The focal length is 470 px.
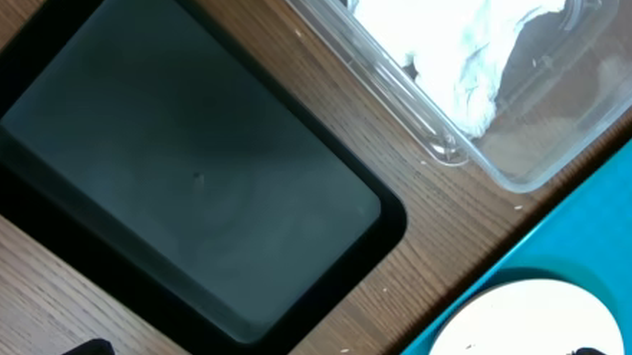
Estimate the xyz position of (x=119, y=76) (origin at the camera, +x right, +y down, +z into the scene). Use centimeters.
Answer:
(-13.6, -7.0, 33.7)

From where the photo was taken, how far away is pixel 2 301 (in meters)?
0.358

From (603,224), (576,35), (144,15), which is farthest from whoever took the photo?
(603,224)

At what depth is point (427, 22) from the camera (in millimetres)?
337

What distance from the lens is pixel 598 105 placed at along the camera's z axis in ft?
0.901

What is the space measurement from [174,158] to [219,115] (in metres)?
0.046

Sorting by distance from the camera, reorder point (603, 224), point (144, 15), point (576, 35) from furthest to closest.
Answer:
point (603, 224)
point (576, 35)
point (144, 15)

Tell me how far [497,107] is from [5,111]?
14.09 inches

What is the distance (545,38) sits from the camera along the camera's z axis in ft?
1.157

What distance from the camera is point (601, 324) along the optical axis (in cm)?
38.9

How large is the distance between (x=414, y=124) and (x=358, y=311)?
160 mm

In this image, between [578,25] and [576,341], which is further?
[576,341]

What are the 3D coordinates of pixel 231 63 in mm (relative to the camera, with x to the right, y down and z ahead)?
(-59, -80, 341)

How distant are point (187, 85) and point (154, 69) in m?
0.024

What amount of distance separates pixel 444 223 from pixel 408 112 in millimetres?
96

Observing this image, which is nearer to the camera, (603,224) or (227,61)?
(227,61)

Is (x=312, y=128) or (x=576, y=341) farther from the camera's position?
(x=576, y=341)

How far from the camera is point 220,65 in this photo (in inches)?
13.41

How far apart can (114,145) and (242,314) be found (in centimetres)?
16.1

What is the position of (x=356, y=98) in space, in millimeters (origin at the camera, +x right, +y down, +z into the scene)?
(31, -59, 353)

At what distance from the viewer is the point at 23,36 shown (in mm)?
327

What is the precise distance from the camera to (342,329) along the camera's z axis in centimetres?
38.6

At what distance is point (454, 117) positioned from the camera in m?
0.356
